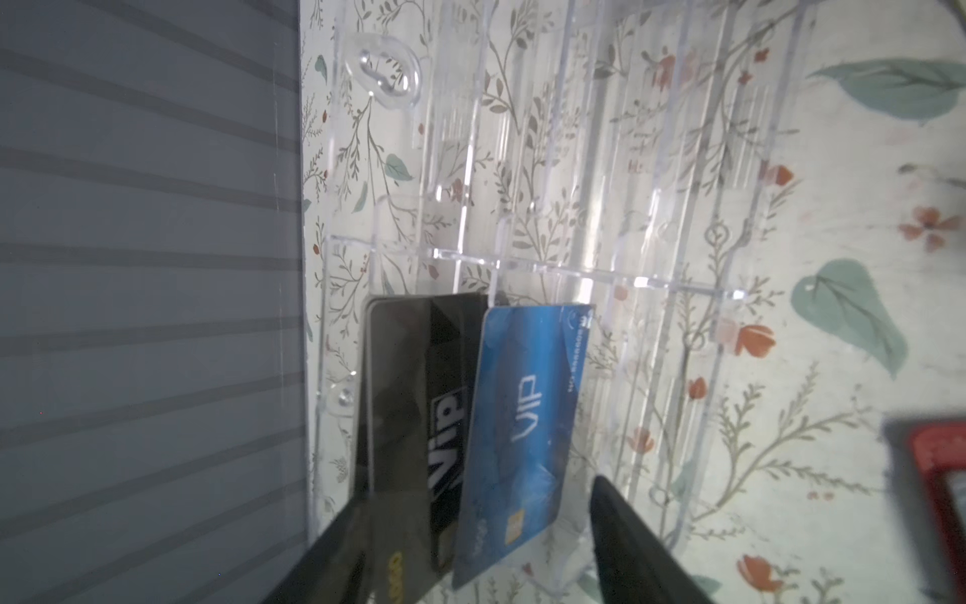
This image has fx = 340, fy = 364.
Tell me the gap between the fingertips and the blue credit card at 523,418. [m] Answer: approx 0.025 meters
